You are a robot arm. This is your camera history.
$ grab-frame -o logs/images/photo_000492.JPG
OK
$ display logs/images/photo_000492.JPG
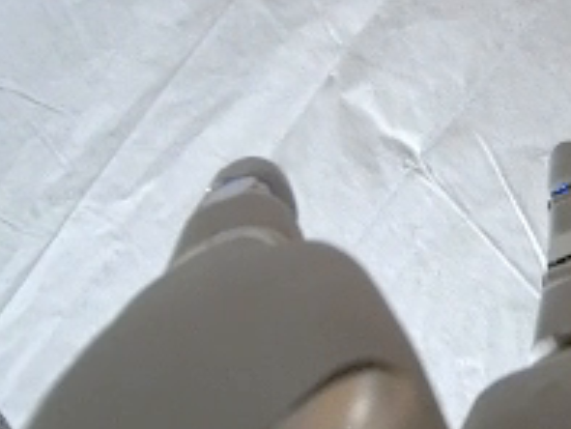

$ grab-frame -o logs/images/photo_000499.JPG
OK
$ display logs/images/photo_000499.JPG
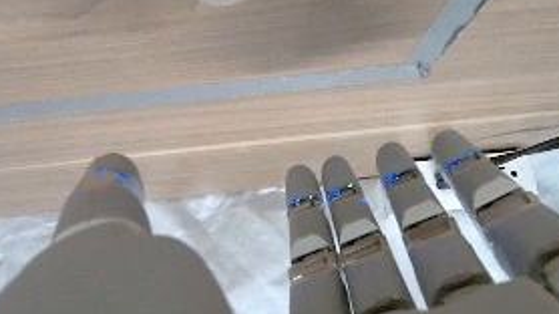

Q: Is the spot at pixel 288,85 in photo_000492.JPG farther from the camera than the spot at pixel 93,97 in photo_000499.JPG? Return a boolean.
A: true
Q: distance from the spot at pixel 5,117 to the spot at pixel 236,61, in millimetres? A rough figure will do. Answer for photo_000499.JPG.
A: 136 mm
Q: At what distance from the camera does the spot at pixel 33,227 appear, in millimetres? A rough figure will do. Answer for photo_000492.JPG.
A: 775 mm
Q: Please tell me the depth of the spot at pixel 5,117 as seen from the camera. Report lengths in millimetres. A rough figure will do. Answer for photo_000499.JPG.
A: 248 mm
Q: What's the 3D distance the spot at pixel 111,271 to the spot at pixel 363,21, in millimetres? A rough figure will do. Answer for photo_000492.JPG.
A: 346 mm
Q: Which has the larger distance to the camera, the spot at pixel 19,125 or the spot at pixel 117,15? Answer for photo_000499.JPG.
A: the spot at pixel 19,125
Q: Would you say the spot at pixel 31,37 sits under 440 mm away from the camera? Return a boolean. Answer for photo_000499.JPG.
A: true
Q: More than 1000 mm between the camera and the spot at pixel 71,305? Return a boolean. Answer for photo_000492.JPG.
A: false
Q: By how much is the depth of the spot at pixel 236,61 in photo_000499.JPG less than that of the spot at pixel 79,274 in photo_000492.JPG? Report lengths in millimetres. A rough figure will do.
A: 528 mm
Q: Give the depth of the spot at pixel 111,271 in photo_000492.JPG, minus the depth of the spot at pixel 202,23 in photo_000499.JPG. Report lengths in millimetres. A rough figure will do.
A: 543 mm
